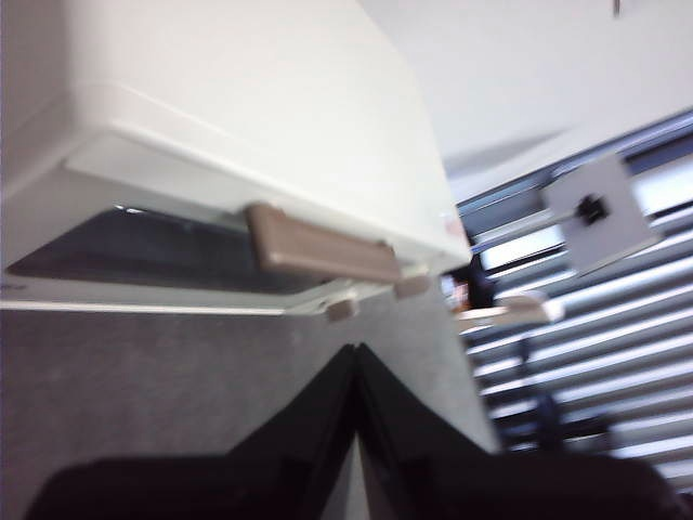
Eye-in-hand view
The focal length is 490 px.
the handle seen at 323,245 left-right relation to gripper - left
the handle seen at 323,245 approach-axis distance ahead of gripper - 12.5 cm
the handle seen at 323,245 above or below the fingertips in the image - above
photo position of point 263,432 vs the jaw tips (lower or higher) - lower
